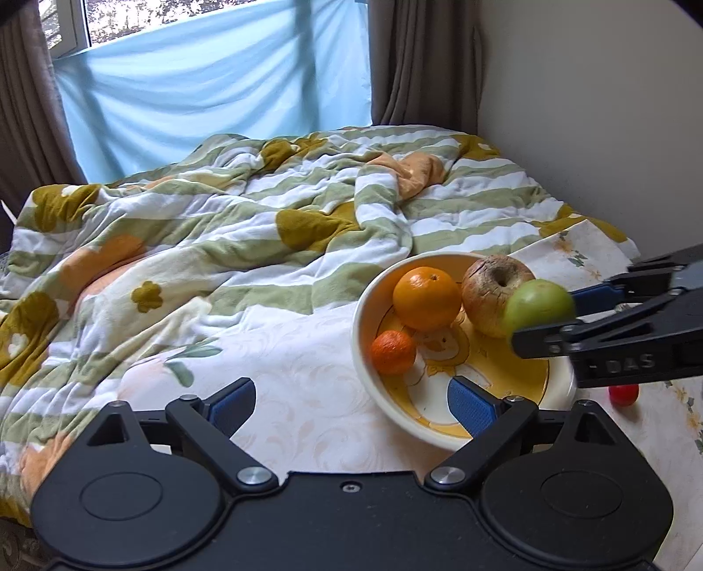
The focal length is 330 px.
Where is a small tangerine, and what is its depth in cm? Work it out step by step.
Pixel: (392, 352)
Edges: (368, 352), (416, 352)
Apparent size = 416 - 368 = 48 px
Real size: about 3.6 cm
Depth = focal length * real size / apparent size = 330 * 3.6 / 48 = 24.8 cm
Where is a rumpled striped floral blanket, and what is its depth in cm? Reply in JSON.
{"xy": [242, 220], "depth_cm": 67.2}
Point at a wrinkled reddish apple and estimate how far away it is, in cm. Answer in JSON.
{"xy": [488, 294], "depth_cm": 24.4}
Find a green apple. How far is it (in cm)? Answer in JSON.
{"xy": [538, 305], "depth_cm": 18.6}
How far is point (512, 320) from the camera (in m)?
0.198
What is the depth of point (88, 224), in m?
0.606
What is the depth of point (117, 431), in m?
0.076
